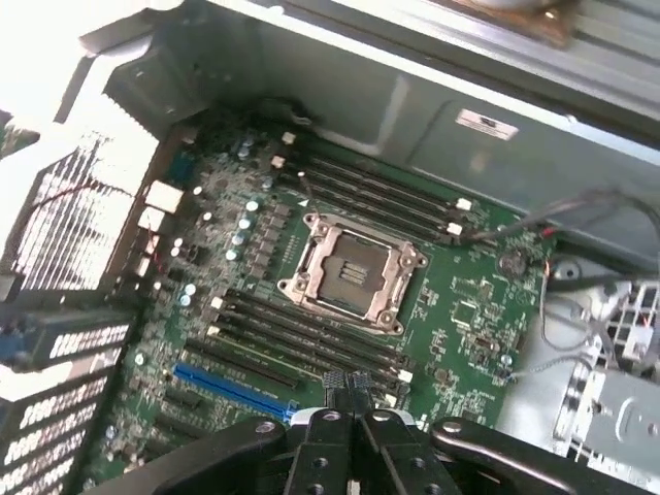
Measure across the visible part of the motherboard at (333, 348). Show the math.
Real size ≈ 28.5 cm
Endpoints: (151, 298), (504, 395)
Size in the image = √((504 − 151)² + (395 − 298)²) = 366 px
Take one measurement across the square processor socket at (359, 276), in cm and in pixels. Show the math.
Real size ≈ 8.4 cm
Endpoints: (302, 256), (405, 292)
Size in the image = √((405 − 302)² + (292 − 256)²) = 109 px
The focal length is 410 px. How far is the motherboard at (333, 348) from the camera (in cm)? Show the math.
Distance from the camera = focal length × real size ÷ size in the image = 410 × 28.5 ÷ 366 = 31.9 cm
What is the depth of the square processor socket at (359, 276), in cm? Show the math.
Distance from the camera = focal length × real size ÷ size in the image = 410 × 8.4 ÷ 109 = 31.6 cm
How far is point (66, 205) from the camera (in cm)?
22.2
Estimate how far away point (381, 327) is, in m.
0.310
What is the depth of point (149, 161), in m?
0.287
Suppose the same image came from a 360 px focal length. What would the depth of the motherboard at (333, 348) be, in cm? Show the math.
Distance from the camera = focal length × real size ÷ size in the image = 360 × 28.5 ÷ 366 = 28.0 cm
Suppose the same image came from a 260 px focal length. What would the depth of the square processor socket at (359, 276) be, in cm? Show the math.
Distance from the camera = focal length × real size ÷ size in the image = 260 × 8.4 ÷ 109 = 20.0 cm
